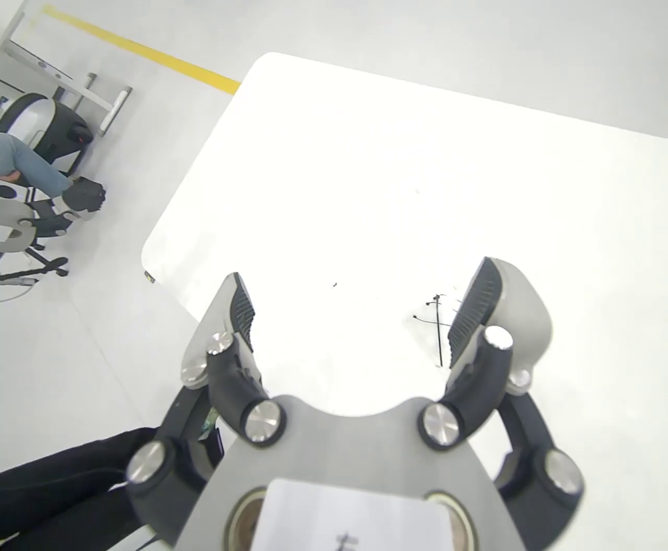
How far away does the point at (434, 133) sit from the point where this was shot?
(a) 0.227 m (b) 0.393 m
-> (b)
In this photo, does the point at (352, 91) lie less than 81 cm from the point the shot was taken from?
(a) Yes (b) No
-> (a)
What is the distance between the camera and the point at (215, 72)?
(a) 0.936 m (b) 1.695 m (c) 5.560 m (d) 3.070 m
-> (b)
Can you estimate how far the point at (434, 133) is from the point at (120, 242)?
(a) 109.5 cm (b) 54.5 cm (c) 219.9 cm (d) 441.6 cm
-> (c)
